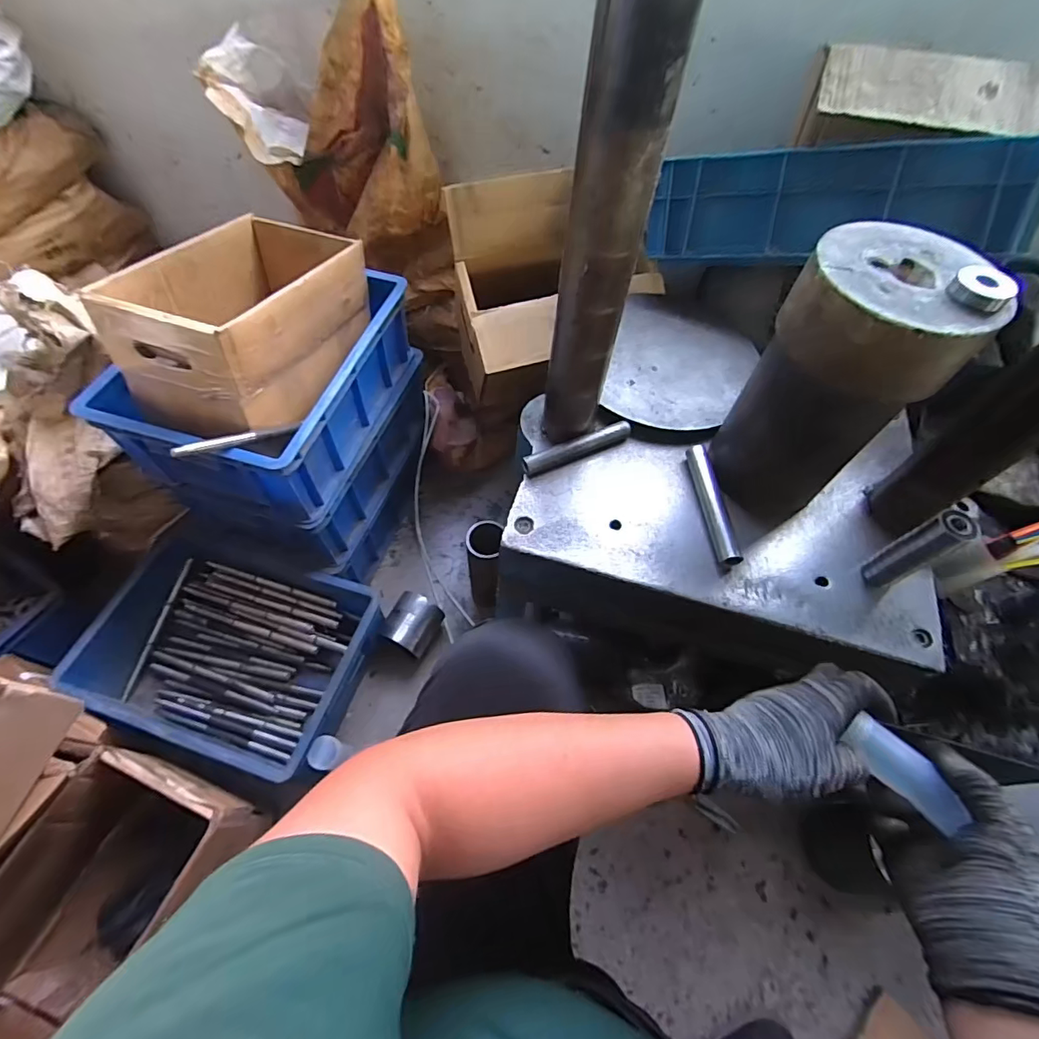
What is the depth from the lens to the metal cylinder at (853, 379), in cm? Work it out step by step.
Edges: (722, 493), (967, 247)
Real size across the line of sight ≈ 33.7 cm
Size in the image = sqrt((967 - 722)^2 + (493 - 247)^2) = 347 px
Focal length ≈ 500 px
Depth = focal length * real size / size in the image = 500 * 33.7 / 347 = 48.6 cm
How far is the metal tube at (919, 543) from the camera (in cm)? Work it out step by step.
Edges: (863, 582), (971, 518)
Real size across the line of sight ≈ 12.2 cm
Size in the image = sqrt((971 - 863)^2 + (582 - 518)^2) = 126 px
Depth = focal length * real size / size in the image = 500 * 12.2 / 126 = 48.4 cm
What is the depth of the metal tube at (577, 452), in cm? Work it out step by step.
Edges: (523, 470), (631, 428)
Real size across the line of sight ≈ 13.7 cm
Size in the image = sqrt((631 - 523)^2 + (470 - 428)^2) = 116 px
Depth = focal length * real size / size in the image = 500 * 13.7 / 116 = 59.1 cm
